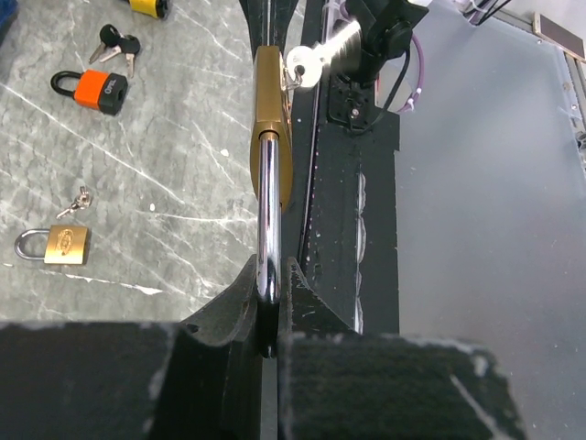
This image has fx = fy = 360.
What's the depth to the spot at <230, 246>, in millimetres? 386mm
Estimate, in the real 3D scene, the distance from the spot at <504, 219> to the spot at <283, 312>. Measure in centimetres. 53.8cm
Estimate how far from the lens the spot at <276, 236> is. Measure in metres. 0.114m
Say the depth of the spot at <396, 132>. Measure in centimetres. 51.8cm
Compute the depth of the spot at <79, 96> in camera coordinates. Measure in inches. 14.9in
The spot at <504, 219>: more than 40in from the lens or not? no
